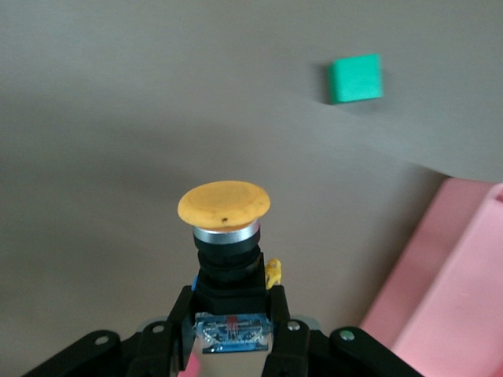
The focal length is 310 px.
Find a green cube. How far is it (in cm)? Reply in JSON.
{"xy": [355, 80], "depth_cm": 35.3}
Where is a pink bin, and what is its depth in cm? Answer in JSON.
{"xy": [435, 312], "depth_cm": 46.1}
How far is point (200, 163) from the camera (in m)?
0.432
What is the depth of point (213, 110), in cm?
41.6
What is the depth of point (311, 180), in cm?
42.9
